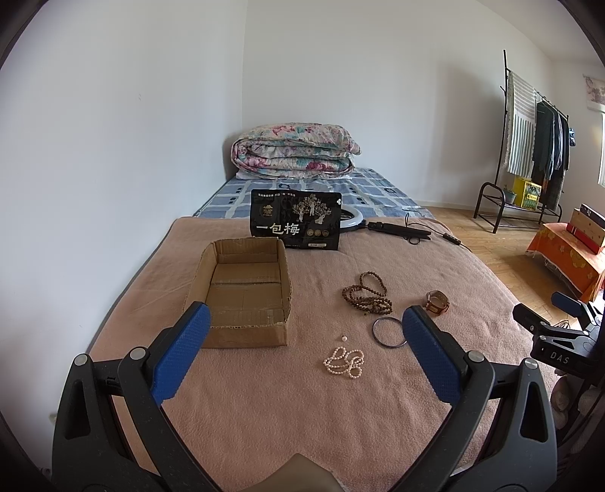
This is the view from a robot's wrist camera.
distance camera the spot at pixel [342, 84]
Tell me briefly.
About 147 centimetres from the camera.
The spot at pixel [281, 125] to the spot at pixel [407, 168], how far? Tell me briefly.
I'd say 116 centimetres.
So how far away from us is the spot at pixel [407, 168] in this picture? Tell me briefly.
I'd estimate 179 centimetres.
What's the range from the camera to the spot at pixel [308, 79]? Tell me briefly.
Close to 144 centimetres.
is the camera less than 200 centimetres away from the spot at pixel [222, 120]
yes
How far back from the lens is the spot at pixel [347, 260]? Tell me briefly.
The depth is 57 centimetres.
